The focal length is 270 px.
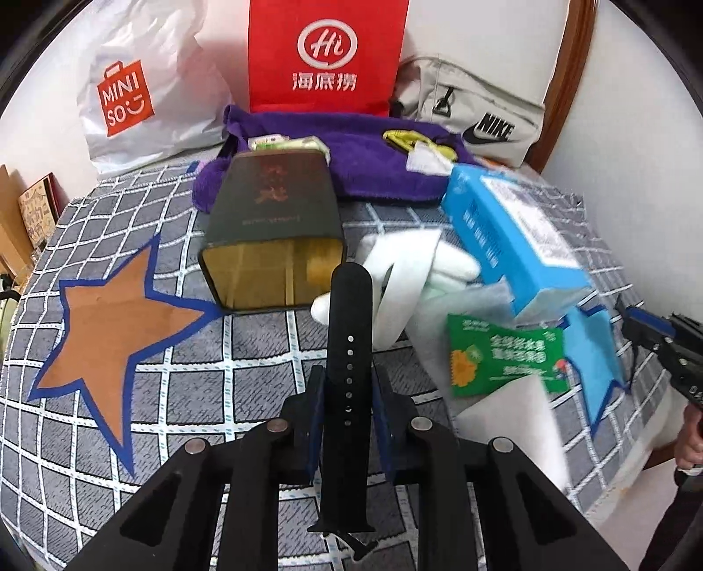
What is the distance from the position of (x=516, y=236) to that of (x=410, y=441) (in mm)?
176

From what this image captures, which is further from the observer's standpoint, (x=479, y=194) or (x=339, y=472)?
(x=479, y=194)

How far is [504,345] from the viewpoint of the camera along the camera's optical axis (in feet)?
0.529

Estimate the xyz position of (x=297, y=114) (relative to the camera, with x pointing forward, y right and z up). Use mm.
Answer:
(329, -75, 288)

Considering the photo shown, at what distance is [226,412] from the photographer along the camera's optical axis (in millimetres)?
130

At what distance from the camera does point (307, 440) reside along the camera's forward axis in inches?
2.80

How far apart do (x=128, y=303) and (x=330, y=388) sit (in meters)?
0.172

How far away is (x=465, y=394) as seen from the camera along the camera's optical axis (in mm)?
144

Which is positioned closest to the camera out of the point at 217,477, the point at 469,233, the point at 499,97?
the point at 217,477

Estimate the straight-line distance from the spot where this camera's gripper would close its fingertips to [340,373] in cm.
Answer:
1.8

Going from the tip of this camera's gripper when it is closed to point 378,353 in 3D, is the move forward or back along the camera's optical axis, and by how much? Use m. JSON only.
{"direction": "forward", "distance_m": 0.036}

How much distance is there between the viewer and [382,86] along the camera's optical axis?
317mm

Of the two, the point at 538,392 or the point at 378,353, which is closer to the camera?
the point at 538,392

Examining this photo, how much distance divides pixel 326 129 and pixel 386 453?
0.422m

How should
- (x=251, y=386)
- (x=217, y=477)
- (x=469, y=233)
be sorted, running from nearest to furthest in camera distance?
(x=217, y=477) < (x=251, y=386) < (x=469, y=233)

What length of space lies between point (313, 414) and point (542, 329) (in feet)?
0.642

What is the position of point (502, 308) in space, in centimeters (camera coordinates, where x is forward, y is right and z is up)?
(17.7, 11.5, -0.2)

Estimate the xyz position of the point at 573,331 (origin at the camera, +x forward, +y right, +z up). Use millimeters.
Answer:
(196, 223, -26)

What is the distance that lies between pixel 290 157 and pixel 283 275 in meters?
0.099

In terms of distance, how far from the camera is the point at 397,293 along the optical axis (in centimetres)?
15.5

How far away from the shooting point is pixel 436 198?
260 millimetres

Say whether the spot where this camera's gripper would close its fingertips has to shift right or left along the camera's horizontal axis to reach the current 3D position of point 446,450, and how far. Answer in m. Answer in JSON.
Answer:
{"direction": "right", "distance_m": 0.027}

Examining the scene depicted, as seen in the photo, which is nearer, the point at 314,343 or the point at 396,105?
the point at 314,343

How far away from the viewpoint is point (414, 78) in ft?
1.102

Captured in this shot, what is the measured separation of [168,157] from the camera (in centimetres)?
28.5

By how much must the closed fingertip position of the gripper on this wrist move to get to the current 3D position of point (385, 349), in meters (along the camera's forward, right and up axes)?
(0.027, 0.023, 0.009)

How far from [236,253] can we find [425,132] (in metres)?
0.387
